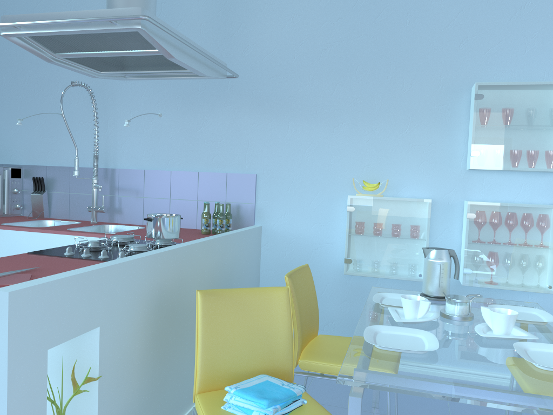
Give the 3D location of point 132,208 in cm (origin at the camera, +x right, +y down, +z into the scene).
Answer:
(-97, 1, 323)

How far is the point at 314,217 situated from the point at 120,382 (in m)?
1.61

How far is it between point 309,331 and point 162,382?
0.66 metres

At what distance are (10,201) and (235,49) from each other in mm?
1897

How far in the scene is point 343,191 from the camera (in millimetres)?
2860

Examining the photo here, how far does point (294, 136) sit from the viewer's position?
292cm

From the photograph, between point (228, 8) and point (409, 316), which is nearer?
point (409, 316)

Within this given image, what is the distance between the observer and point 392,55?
2750 mm

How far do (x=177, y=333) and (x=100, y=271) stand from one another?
622 mm

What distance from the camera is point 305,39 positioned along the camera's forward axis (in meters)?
2.88

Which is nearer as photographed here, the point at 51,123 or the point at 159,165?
the point at 159,165

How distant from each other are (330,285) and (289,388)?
1441mm

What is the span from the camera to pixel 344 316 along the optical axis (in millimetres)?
2888

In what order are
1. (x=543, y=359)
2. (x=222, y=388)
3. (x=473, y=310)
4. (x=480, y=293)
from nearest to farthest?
1. (x=543, y=359)
2. (x=222, y=388)
3. (x=473, y=310)
4. (x=480, y=293)

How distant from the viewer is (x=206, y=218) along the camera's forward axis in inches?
110

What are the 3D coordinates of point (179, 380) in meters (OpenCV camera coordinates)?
(-0.41, 0.72, 1.99)

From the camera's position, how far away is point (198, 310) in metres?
1.62

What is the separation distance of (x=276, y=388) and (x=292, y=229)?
1522mm

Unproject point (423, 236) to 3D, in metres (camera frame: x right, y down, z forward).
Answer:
(0.80, 0.16, 2.59)

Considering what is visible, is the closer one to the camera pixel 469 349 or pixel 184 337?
pixel 469 349

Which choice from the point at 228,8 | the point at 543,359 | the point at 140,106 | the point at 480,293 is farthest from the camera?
the point at 140,106

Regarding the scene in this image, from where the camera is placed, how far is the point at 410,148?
2746 mm

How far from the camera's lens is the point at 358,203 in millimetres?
2680
